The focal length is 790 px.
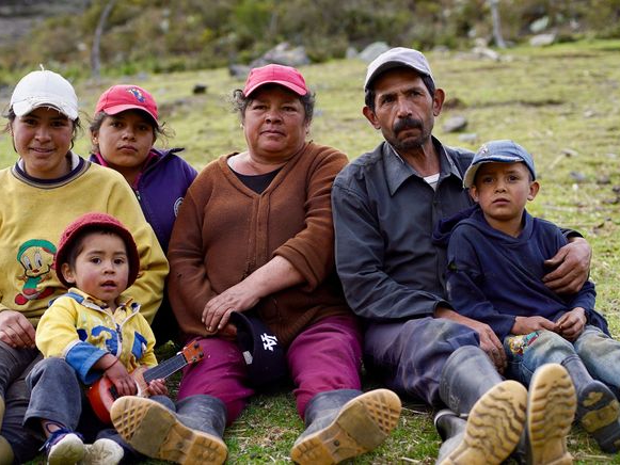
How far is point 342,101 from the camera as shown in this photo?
45.4 ft

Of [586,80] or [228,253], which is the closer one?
[228,253]

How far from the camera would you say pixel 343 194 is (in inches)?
159

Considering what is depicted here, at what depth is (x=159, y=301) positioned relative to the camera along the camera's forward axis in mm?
3964

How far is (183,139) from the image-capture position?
1190cm

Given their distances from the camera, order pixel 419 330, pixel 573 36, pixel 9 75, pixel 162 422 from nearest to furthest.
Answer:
1. pixel 162 422
2. pixel 419 330
3. pixel 573 36
4. pixel 9 75

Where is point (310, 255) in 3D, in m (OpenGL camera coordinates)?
(0.00, -0.11, -3.90)

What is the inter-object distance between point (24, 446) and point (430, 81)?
2.60 meters

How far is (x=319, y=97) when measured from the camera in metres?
14.3

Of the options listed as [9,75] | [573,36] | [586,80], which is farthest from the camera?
[9,75]

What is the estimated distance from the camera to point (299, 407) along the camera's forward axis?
3431 mm

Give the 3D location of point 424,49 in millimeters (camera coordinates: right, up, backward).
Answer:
(3122, 5013, -21902)

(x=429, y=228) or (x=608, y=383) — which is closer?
(x=608, y=383)

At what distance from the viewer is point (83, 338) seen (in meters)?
3.34

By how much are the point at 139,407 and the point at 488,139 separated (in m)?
8.05

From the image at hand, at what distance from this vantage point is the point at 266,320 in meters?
3.95

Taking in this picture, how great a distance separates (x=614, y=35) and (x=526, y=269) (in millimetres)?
17648

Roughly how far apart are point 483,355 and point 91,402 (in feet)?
5.26

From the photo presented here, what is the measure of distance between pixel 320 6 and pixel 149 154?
2320cm

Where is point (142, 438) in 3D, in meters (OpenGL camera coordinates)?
(-0.61, -0.76, -2.88)

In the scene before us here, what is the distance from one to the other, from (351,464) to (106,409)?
1013mm

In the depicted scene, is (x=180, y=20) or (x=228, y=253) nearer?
(x=228, y=253)

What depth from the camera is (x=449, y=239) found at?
383 cm
